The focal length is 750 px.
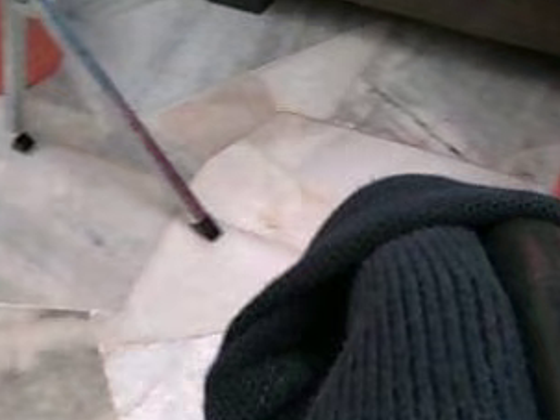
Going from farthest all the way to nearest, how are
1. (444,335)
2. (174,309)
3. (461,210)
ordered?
1. (174,309)
2. (461,210)
3. (444,335)

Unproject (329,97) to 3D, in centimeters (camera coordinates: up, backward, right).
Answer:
(17.0, -116.5, 7.9)

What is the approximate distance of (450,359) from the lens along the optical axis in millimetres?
61

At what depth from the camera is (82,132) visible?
116.9 cm

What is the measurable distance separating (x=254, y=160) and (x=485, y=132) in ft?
1.094

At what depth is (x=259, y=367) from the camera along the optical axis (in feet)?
0.308

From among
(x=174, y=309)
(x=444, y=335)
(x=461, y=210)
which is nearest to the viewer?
(x=444, y=335)

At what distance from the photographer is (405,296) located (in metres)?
0.068

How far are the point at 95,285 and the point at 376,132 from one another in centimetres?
44.4

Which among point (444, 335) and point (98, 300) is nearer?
point (444, 335)

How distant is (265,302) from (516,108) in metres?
1.080

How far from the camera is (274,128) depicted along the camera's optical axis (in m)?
1.129

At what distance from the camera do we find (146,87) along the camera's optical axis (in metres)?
1.225

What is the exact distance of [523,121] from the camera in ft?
3.544

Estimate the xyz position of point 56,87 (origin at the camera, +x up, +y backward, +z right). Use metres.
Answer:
(0.187, -1.248, -0.346)

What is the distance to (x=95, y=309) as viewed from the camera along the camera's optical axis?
0.947 meters

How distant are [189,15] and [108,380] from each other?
0.703 metres

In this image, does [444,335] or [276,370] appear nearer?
[444,335]

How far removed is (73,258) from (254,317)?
95.0cm

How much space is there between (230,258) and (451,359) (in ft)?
3.009

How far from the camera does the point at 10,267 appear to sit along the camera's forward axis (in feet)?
3.311

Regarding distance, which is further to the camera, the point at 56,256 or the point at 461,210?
the point at 56,256

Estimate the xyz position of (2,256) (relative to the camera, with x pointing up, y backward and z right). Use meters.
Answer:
(-0.063, -1.023, -0.358)
